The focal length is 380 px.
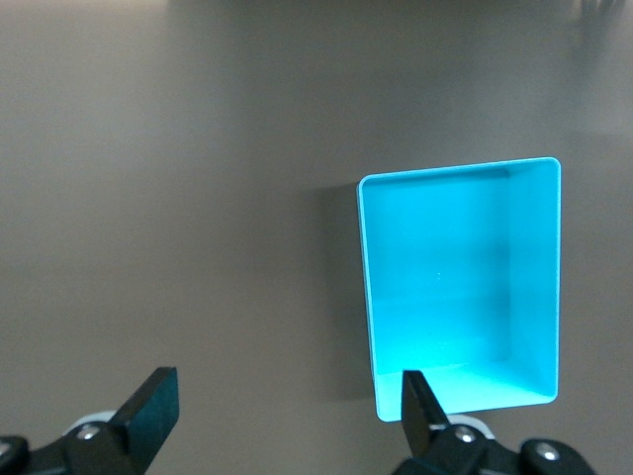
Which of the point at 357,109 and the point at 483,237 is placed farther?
the point at 483,237

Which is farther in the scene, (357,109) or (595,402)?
(595,402)

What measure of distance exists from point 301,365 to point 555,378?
0.336 m

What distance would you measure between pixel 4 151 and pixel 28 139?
0.037 metres

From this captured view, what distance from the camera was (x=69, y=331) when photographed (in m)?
0.549

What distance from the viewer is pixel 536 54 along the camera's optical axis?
50.7 cm

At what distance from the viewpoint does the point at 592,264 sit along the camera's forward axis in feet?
1.819

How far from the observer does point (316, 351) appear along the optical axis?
0.564 meters

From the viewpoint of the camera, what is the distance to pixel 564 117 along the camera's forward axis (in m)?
0.520

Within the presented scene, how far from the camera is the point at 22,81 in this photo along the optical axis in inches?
19.53

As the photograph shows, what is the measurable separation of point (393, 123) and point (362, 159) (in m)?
0.064

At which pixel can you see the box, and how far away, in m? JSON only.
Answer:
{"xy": [460, 288], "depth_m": 0.559}

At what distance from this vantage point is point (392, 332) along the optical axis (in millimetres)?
566

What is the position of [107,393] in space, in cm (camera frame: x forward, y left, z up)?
(56.5, 31.6, -23.0)

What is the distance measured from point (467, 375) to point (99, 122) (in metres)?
0.617

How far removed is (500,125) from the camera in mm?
520

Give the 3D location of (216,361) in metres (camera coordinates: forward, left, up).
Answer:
(0.562, 0.151, -0.181)

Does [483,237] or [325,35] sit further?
[483,237]
